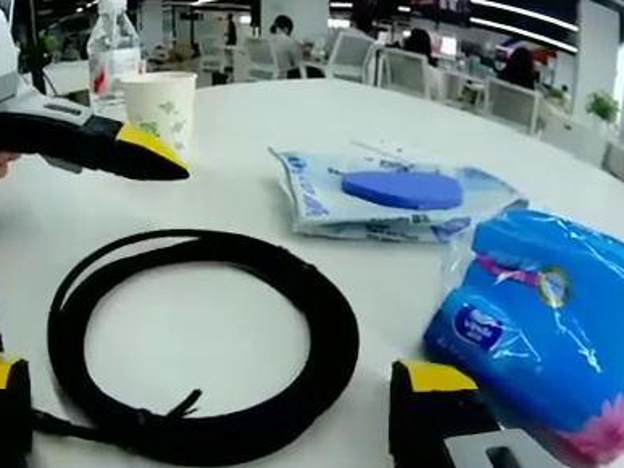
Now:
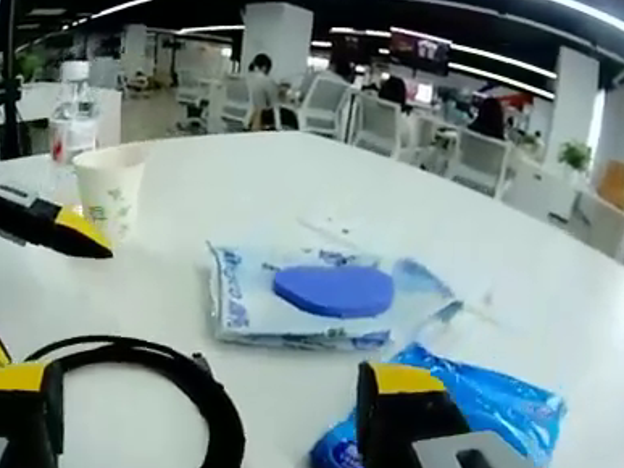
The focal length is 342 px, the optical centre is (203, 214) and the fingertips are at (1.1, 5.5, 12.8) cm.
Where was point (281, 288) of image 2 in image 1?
[352, 186]
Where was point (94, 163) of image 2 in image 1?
[142, 80]
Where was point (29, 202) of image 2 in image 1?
[83, 120]
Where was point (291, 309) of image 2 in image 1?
[366, 203]
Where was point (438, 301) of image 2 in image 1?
[506, 196]
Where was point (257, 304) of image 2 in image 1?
[331, 200]
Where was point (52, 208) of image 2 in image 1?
[111, 125]
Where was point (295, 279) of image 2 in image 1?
[365, 179]
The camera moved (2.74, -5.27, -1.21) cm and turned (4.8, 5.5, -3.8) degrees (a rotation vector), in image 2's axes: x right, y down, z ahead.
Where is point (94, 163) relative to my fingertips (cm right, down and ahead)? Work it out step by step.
Same point in image 1: (142, 80)
Lens distortion: too large to triangulate
Depth by eye ≈ 32.6 cm
Right of the camera ≈ -10.9 cm
Down from the camera ≈ -5.1 cm
Offset = (right, down, depth) − fingertips = (-10.9, -5.1, 32.6) − (1.1, 5.5, 12.8) = (-12.0, -10.6, 19.8) cm
Between the fingers? no
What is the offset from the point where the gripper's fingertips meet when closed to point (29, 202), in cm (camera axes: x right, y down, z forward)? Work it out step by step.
Same point in image 1: (83, 120)
Lens distortion: too large to triangulate
Depth by eye ≈ 21.6 cm
Right of the camera ≈ -12.1 cm
Down from the camera ≈ -0.9 cm
Offset = (right, down, depth) − fingertips = (-12.1, -0.9, 21.6) − (1.1, 5.5, 12.8) = (-13.2, -6.4, 8.8) cm
Between the fingers? no
